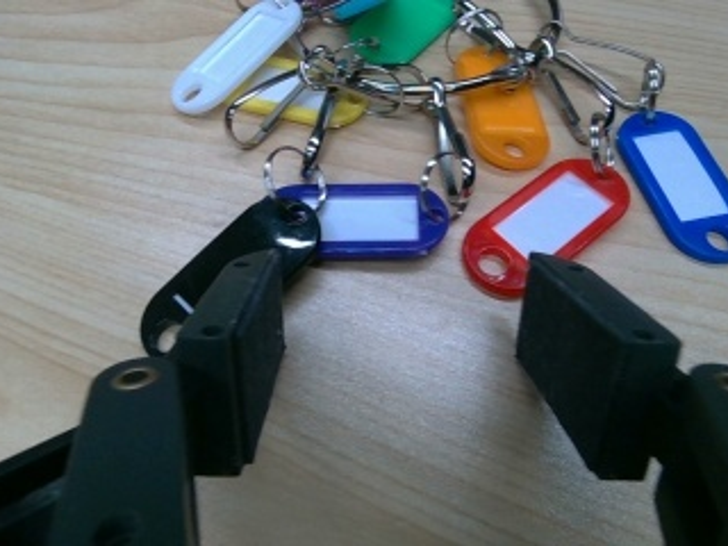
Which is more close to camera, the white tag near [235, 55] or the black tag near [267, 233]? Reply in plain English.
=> The black tag, it seems.
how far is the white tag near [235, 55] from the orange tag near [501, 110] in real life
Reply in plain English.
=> roughly 79 mm
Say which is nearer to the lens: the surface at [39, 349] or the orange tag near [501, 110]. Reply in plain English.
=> The surface at [39, 349], it seems.
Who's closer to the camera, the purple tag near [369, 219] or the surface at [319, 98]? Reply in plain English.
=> The purple tag near [369, 219] sits closer.
